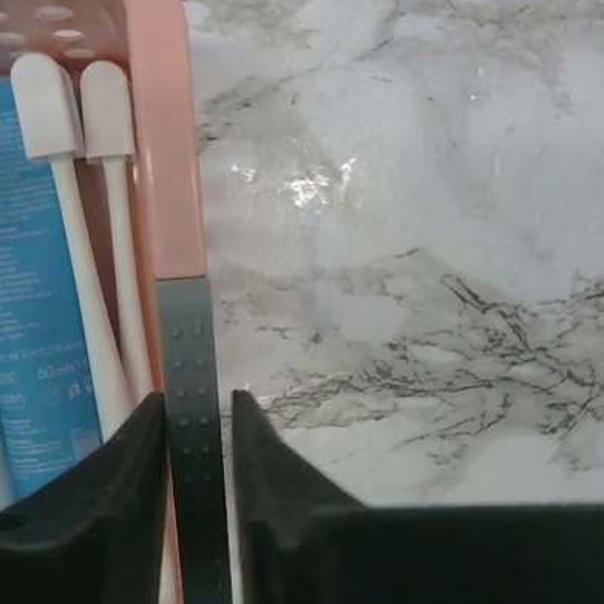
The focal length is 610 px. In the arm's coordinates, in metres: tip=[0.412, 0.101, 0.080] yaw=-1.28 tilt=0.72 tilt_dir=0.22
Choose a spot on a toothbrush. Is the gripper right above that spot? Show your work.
Toothbrush: pixel (105, 99)
Going straight down, the gripper lands at: (202, 406)
Error right in the image ≈ -0.024 m
Error up in the image ≈ 0.079 m
Image right, in the arm's axes = (cos(yaw), sin(yaw)) = (cos(-1.28), sin(-1.28)) = (0.287, -0.958)
Image up, in the arm's axes = (-sin(yaw), cos(yaw)) = (0.958, 0.287)
Move = error right · image right + error up · image up = -0.024 · (0.287, -0.958) + 0.079 · (0.958, 0.287) = (0.069, 0.046) m
Target = tip + move = (0.412, 0.101) + (0.069, 0.046) = (0.481, 0.147) m
Distance to move = √(0.069² + 0.046²) = 0.083 m
Lined up (within 0.02 m)? 0.083 ≥ 0.02, so no
